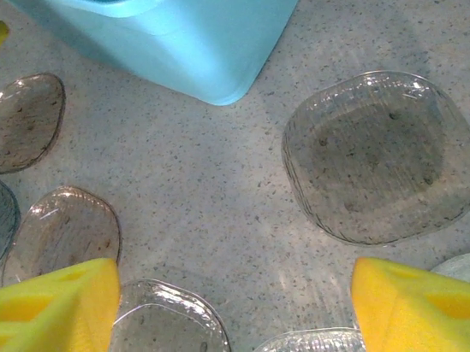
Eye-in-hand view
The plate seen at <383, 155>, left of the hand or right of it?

right

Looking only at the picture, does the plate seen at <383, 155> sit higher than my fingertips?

yes

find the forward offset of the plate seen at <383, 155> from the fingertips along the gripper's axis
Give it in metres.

0.189 m

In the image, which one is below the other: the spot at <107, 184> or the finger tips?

the finger tips

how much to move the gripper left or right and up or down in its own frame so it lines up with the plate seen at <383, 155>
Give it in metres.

right 0.131 m; down 0.060 m

